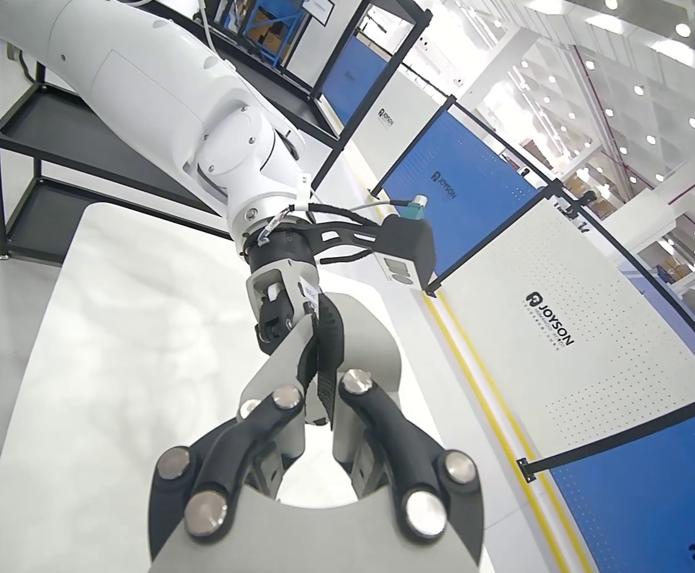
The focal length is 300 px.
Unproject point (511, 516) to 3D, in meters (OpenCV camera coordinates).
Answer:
(0.827, 1.158, 1.498)

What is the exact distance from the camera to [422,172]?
1.990 meters

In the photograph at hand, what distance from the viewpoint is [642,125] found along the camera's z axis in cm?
438.8

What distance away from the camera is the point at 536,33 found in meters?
4.035

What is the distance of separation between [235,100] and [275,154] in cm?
5.6

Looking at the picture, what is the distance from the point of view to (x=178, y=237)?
43.3 centimetres

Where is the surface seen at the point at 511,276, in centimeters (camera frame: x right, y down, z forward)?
(83.9, -5.1, 159.6)

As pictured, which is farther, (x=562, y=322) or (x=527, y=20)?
(x=527, y=20)

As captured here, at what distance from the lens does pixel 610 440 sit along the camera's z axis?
1.256m

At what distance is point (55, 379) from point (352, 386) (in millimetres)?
319

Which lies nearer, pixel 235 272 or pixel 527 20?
pixel 235 272

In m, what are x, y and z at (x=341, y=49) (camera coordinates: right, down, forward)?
(-0.018, -0.698, 0.874)

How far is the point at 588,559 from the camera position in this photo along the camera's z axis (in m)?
1.405

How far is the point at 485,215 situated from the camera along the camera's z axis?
176.4cm

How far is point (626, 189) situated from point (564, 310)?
210.69 inches

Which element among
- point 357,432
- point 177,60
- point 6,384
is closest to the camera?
point 357,432

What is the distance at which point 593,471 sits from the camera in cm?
132.0

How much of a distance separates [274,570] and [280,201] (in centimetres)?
24.1

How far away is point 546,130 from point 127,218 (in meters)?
6.516

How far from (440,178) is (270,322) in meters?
1.945

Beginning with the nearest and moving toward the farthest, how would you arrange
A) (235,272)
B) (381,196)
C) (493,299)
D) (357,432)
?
1. (357,432)
2. (235,272)
3. (493,299)
4. (381,196)

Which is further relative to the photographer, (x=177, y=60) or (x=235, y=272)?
(x=235, y=272)

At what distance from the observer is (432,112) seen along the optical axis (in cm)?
196.6
